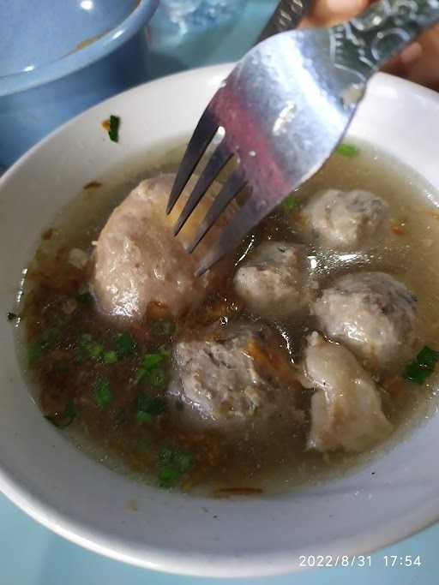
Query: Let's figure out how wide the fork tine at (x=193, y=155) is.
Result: 0.4 cm.
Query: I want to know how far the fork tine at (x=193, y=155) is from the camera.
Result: 20.3 cm.
